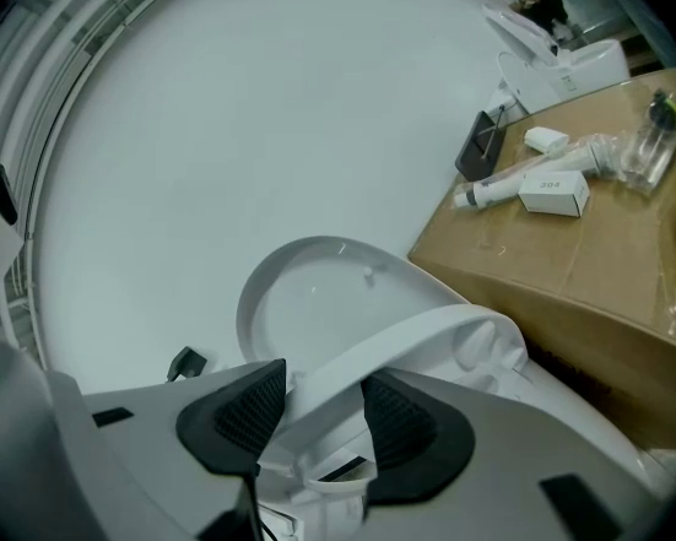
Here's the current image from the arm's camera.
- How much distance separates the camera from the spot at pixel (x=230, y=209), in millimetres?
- 485 mm
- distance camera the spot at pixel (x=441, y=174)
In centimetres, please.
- 56.3 cm
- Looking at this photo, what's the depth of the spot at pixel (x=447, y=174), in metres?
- 0.566 m
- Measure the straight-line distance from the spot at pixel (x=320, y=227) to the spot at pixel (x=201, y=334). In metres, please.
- 0.561 m
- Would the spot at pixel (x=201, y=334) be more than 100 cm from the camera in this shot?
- nope
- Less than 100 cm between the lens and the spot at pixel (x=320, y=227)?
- yep
